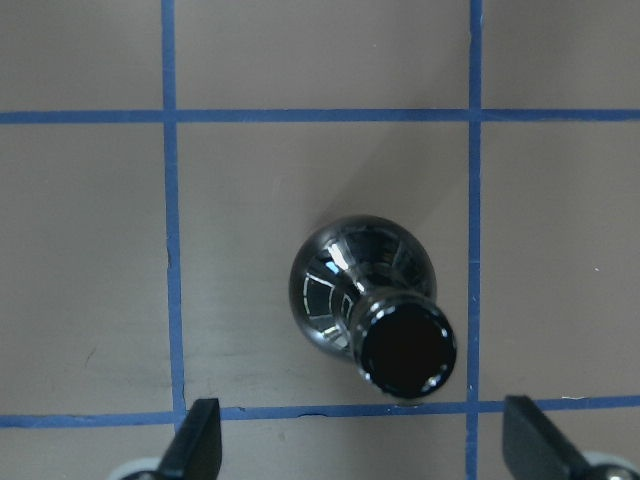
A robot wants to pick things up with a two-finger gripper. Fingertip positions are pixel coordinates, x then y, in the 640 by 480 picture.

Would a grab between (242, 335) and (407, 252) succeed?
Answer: No

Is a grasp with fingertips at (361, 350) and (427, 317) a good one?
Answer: No

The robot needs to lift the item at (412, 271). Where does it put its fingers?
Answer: [[291, 340], [479, 281]]

